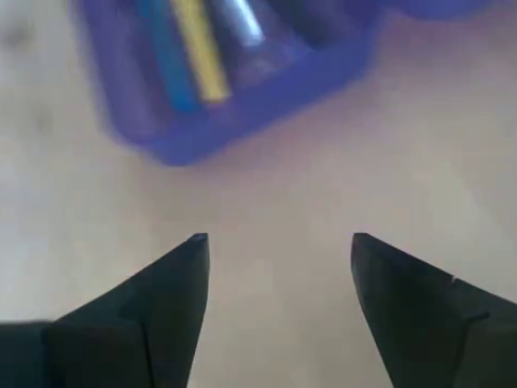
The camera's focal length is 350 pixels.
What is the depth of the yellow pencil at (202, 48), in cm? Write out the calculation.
Actual span ≈ 1.8 cm
Edge pixels: (187, 53), (216, 44)
Span in pixels = √((216 - 187)² + (53 - 44)²) = 30 px
Distance from the camera = focal length · actual span / span in pixels = 350 · 1.8 / 30 = 21.0 cm
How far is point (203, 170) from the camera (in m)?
0.181
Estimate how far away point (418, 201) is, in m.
0.150
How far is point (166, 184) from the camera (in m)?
0.184
